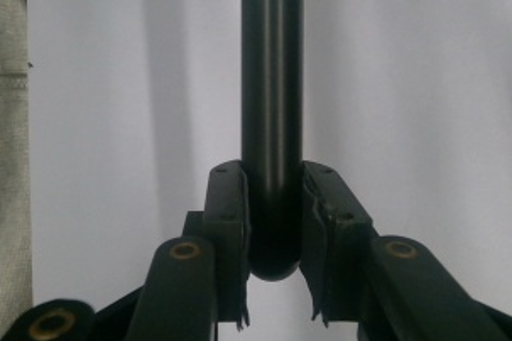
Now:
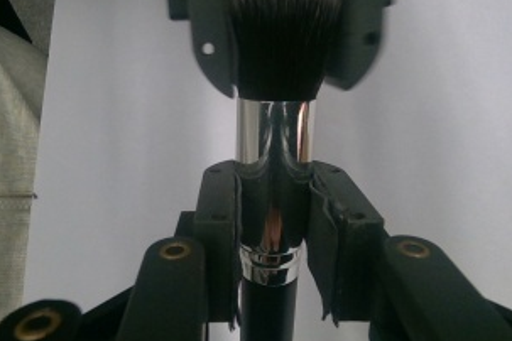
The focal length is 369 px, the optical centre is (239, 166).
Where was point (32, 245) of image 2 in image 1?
[32, 109]
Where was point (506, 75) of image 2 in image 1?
out of view
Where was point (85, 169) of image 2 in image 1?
[76, 34]
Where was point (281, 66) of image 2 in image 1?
moved
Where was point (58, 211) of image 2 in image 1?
[53, 76]
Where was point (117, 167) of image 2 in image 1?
[108, 31]
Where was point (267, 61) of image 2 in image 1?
moved
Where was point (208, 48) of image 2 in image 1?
moved
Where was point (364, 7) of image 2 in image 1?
moved
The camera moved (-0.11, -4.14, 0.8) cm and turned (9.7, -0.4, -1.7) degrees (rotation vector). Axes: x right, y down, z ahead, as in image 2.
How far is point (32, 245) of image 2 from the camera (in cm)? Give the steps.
In image 1: (32, 109)
Lens distortion: small
With the camera's turn undone = (32, 109) rotated by (-9.7, 0.4, 1.7) degrees = (39, 166)
Shift in y = 166 - 245 = -79 px
Pixels from centre = 166 - 166 = 0 px
Depth = (focal length · move down - pixels from centre · move ahead) / shift = (369 · (-4.14) - 0 · 0.8) / (-79) = (-1527.66 - 0) / (-79) = -1527.66 / (-79) = 19.3 cm
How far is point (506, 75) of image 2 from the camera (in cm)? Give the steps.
In image 1: out of view, so can't triangulate
Estimated depth ≈ 20.7 cm
